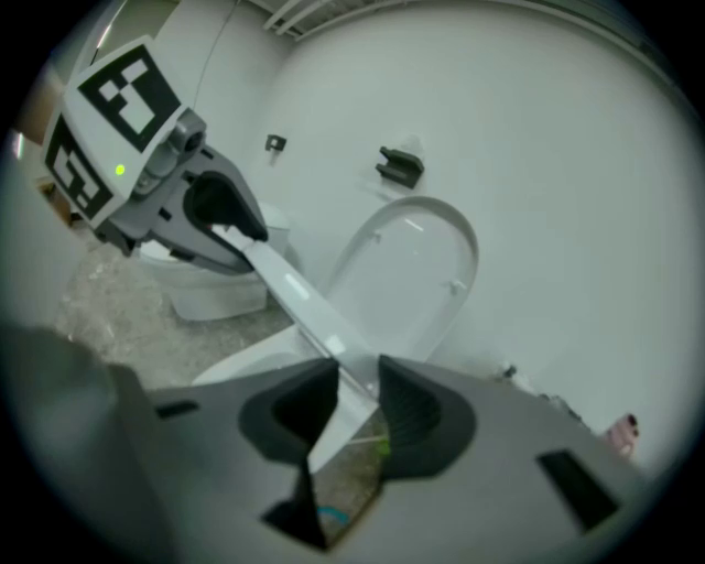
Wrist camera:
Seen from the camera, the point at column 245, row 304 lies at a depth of 926 mm.
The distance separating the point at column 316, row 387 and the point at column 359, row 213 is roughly 772 mm.
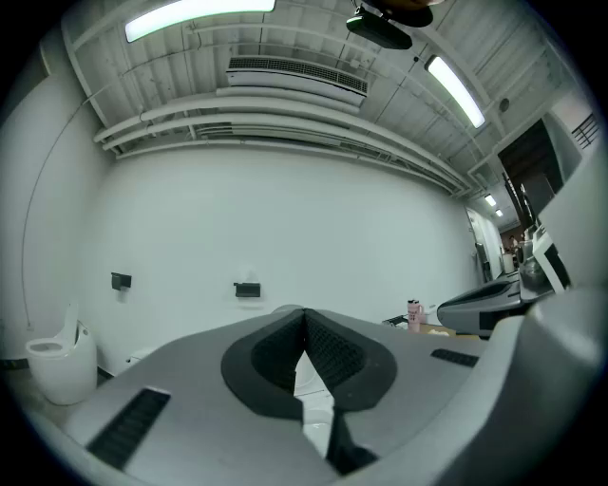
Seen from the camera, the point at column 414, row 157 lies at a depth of 1483 mm.
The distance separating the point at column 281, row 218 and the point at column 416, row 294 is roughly 1586 mm.
